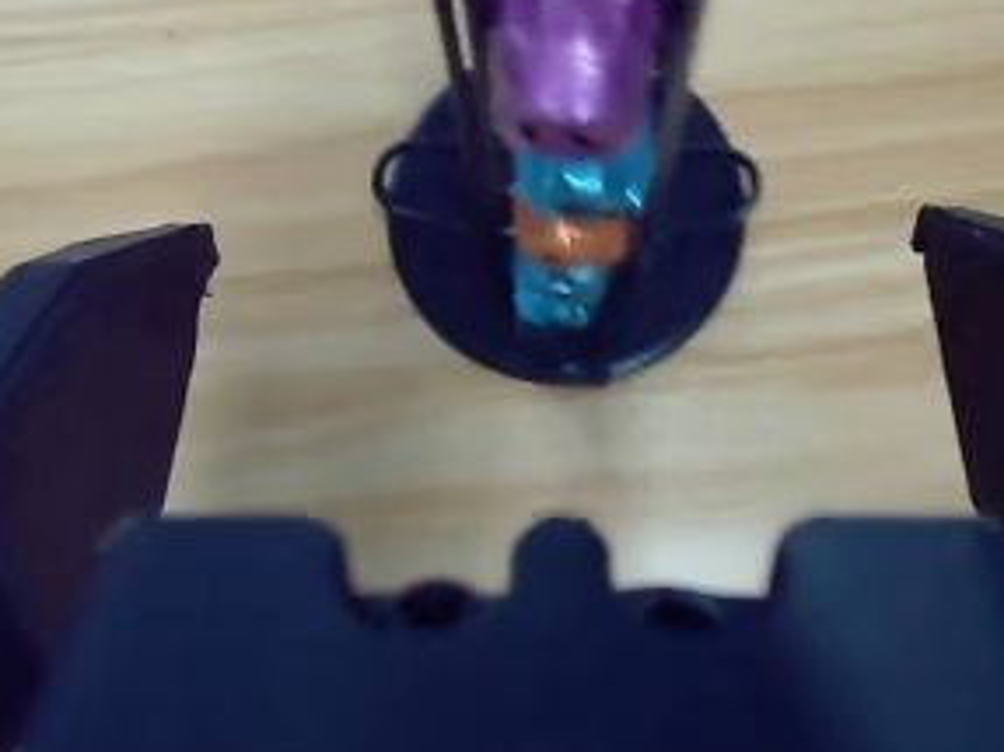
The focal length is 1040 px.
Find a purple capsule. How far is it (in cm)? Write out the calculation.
Position in the image: (575, 43)
Edge pixels: (491, 55), (655, 55)
Apparent span = 655 - 491 = 164 px
Real span: about 2.9 cm
Depth = focal length * real span / apparent span = 1040 * 2.9 / 164 = 18.4 cm
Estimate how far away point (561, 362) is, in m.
0.302
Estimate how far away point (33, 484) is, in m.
0.086
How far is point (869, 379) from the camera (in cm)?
31.2
